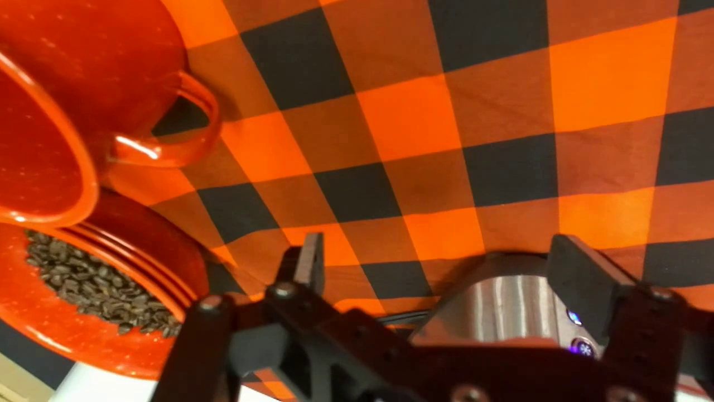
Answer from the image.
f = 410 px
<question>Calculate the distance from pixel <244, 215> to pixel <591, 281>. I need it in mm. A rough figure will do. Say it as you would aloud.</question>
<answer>One hundred ninety-one millimetres.</answer>
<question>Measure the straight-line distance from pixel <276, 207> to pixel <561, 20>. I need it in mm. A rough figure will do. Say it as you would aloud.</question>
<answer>One hundred seventy-two millimetres.</answer>
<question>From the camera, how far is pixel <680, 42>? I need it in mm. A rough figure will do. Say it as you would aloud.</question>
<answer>One hundred forty-seven millimetres.</answer>
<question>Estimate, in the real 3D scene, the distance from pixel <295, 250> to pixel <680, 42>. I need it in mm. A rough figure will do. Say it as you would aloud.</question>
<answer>One hundred fifty-seven millimetres.</answer>
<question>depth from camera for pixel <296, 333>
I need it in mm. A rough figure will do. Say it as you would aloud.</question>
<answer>One hundred two millimetres.</answer>
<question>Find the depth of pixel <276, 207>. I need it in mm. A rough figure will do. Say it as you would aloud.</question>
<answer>Two hundred forty-six millimetres.</answer>
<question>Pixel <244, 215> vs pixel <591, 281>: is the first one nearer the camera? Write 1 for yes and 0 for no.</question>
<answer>0</answer>
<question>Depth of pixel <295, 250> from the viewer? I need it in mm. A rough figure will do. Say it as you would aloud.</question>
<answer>One hundred forty-nine millimetres.</answer>
